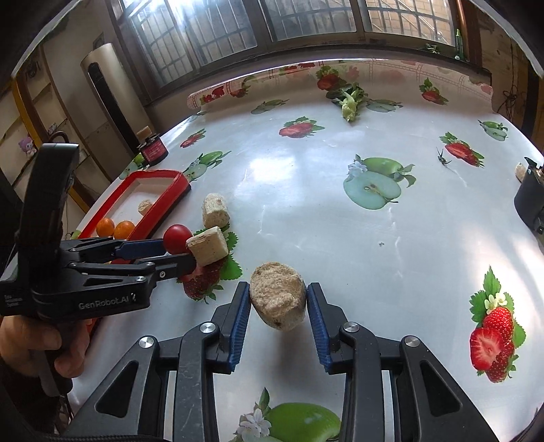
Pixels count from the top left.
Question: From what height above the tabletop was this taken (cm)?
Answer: 14.2

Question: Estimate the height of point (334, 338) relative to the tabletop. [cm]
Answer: 5.6

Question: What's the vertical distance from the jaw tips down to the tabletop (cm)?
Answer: 2.1

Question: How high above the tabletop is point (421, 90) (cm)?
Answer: 1.8

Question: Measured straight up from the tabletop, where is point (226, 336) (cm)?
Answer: 6.6

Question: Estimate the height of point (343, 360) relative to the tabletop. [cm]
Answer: 5.8

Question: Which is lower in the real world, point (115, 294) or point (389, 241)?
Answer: point (389, 241)

